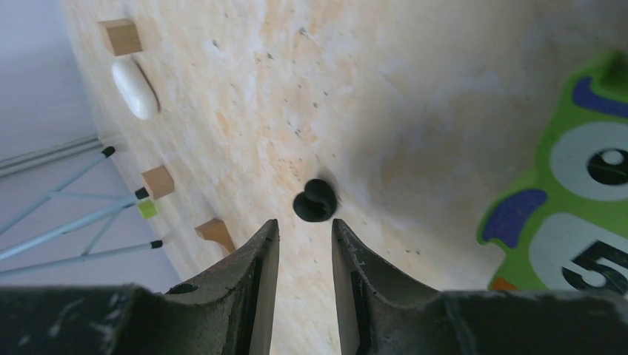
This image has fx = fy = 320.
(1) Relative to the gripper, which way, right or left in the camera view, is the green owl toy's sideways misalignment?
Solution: right
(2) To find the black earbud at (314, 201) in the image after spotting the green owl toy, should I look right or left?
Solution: left
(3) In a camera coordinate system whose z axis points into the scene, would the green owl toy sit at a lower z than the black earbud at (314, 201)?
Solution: yes
